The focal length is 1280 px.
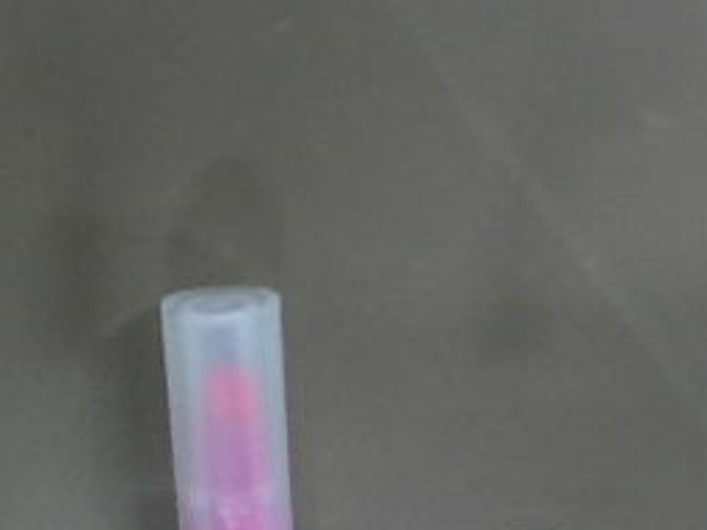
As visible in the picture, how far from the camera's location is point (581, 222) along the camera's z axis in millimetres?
204

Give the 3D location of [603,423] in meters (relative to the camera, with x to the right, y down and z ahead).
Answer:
(0.039, 0.025, 0.213)

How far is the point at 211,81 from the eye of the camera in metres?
0.193

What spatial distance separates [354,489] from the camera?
213 mm

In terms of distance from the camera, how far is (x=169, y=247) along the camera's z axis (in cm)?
19.9

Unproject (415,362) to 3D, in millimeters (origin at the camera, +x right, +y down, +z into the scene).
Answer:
(10, 15, 208)

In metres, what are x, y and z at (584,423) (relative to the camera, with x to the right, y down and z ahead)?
(0.036, 0.025, 0.213)

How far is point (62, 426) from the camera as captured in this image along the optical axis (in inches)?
8.08

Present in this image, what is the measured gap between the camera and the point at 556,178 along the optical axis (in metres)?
0.202

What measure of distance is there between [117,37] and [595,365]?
9.1 centimetres

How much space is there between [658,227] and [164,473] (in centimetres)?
8.7

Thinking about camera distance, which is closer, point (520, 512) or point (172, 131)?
point (172, 131)

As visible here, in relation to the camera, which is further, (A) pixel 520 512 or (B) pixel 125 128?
(A) pixel 520 512

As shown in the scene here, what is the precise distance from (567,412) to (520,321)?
0.017 metres

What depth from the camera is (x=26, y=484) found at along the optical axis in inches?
8.17

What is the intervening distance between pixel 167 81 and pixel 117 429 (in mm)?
57

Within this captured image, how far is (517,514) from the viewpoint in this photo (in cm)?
21.6

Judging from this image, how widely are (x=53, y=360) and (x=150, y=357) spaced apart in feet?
0.051

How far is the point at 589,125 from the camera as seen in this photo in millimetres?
201
